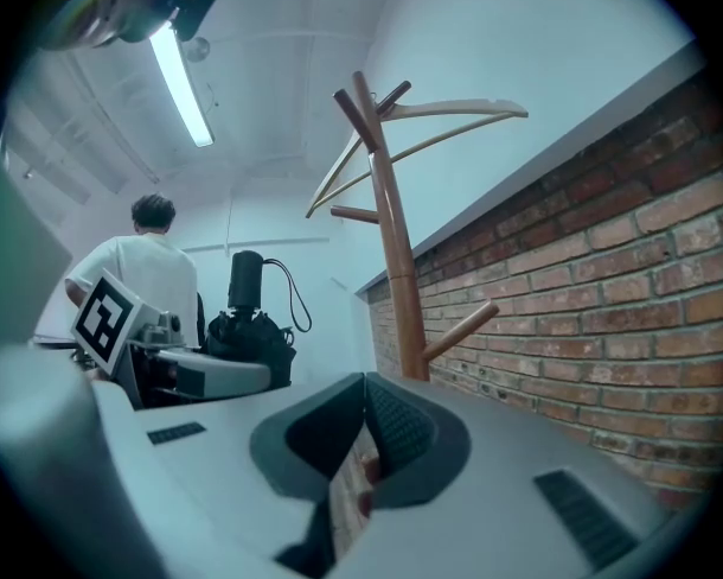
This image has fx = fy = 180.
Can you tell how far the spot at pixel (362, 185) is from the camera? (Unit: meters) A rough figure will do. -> 1.3 m
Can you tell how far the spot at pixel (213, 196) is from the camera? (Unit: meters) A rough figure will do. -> 1.9 m
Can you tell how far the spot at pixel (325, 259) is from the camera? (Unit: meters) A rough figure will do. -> 2.1 m
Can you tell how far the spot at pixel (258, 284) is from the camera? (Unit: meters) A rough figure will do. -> 0.2 m
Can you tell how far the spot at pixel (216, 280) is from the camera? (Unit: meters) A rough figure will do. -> 1.7 m
